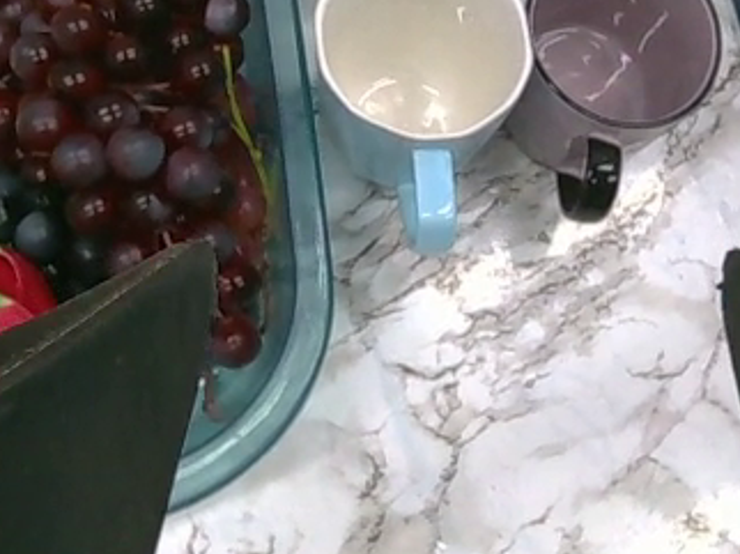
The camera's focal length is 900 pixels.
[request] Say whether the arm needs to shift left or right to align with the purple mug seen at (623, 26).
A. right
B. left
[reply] A
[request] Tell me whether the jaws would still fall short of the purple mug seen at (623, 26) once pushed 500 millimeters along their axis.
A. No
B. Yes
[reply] A
